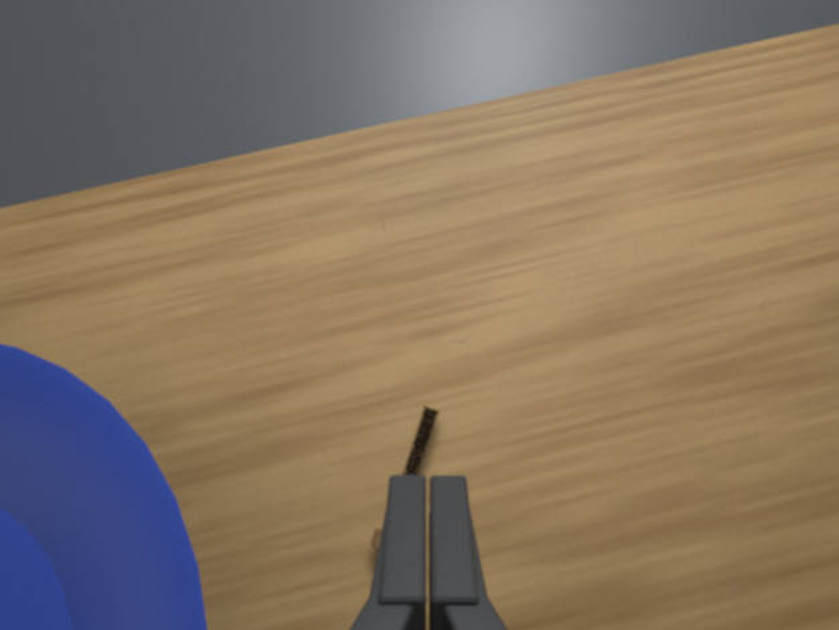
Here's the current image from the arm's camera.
Relative to the gripper, the spot at pixel (751, 586) is on the right.
Using the gripper's own axes, the move from the fingertips to the spot at pixel (88, 144) is 12.5 cm to the left, 7.0 cm up and 10.8 cm forward.
The left-right offset of the bolt at pixel (414, 454) with respect to the end effector is 0.3 cm to the left.
Aligning the TCP with the spot at pixel (831, 397) requires a shift to the right.
To line the gripper up with the spot at pixel (751, 586) in its own frame, it must move 2.7 cm down.
Measured in the wrist cam image, the spot at pixel (831, 397)'s vertical distance from the end effector's aim line is 0.8 cm up.
